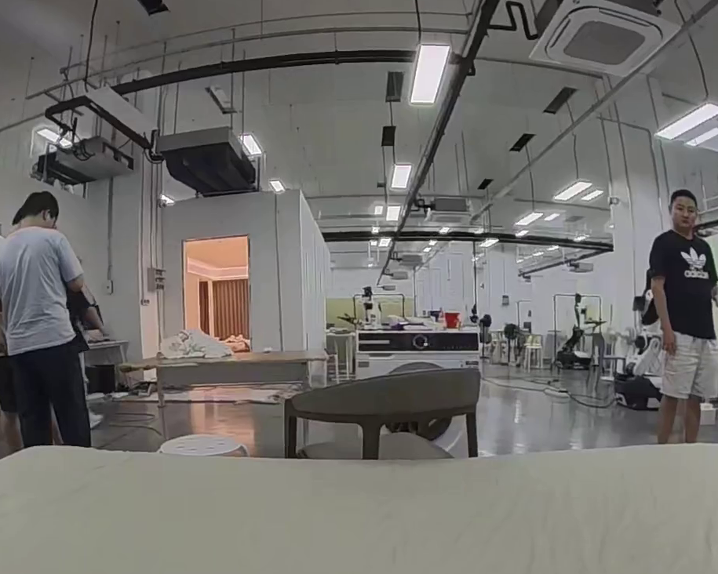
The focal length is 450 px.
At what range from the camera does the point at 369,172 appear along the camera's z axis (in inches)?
341.77

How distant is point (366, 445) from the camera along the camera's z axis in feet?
3.782

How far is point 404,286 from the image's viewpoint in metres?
8.055

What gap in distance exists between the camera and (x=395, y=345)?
2.063m

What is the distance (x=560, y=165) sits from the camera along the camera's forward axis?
329.16 inches

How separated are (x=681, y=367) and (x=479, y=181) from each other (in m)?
7.217

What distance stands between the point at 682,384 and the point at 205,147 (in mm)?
5788

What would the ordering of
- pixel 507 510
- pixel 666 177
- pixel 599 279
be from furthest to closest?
pixel 599 279 > pixel 666 177 > pixel 507 510

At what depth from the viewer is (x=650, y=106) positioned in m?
6.465

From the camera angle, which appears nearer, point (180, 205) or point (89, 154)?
point (89, 154)

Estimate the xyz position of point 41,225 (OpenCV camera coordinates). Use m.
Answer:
(-1.667, -0.429, 2.003)

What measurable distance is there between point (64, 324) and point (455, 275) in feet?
22.836

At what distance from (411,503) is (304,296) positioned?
641.0cm

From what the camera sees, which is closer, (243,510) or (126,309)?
(243,510)

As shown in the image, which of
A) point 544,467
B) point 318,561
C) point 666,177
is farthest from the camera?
point 666,177

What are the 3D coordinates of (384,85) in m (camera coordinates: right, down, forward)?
(0.511, -3.613, 7.535)

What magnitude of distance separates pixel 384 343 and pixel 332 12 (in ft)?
16.620

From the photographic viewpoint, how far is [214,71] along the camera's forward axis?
4486mm

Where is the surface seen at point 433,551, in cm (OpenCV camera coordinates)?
(10.9, 34.6, 51.5)

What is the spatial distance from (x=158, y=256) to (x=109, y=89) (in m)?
3.411

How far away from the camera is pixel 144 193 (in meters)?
6.453

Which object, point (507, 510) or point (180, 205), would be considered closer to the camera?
point (507, 510)

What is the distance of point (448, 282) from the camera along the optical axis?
802.4 centimetres
